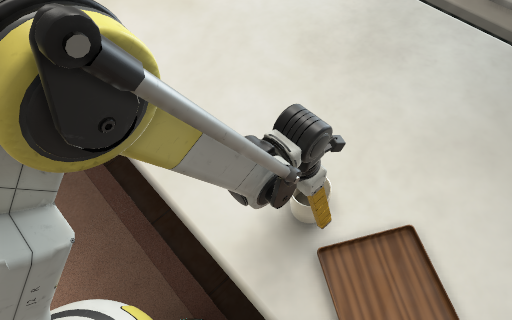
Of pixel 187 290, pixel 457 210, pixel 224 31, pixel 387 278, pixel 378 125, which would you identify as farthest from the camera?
pixel 187 290

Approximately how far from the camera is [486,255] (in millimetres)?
776

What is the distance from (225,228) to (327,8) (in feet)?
2.698

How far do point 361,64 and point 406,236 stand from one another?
1.734 feet

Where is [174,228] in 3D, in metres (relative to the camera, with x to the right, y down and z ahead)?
(-0.387, 0.326, 1.750)

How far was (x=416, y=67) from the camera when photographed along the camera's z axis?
3.481 ft

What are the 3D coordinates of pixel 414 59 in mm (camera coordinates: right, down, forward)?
(464, -294, 1078)

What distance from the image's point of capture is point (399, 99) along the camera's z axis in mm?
1007

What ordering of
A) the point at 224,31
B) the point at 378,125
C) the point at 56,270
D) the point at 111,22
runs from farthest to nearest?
the point at 224,31
the point at 378,125
the point at 56,270
the point at 111,22

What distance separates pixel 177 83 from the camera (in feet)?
3.640

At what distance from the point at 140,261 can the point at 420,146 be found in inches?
50.72

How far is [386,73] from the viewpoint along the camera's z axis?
41.70 inches

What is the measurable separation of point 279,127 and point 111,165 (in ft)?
5.319

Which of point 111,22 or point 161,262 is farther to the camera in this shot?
point 161,262

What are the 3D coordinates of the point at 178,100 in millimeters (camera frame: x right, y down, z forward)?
(-47, -36, 225)

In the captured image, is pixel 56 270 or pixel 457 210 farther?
pixel 457 210

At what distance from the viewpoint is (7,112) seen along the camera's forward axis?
0.188 meters

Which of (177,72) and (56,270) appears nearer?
(56,270)

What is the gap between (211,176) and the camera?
0.399 meters

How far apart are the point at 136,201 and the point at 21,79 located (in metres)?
1.746

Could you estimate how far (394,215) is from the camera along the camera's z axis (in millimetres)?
838

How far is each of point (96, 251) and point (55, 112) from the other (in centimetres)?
170.5

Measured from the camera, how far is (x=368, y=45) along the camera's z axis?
112.3 cm
